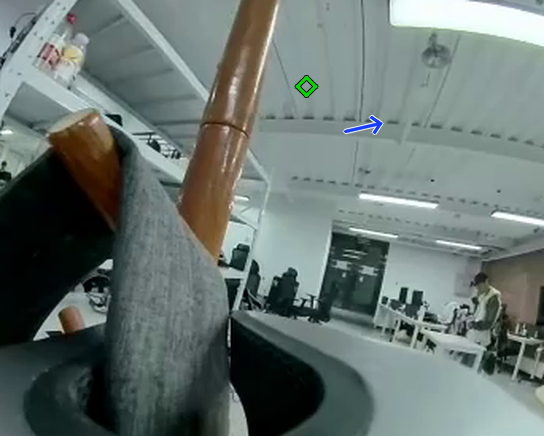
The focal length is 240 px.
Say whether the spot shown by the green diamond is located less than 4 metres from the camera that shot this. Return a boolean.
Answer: True
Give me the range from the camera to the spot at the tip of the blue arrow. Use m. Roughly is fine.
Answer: I'd say 2.7 metres.
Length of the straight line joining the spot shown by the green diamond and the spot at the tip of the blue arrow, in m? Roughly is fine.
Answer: About 1.0 metres.
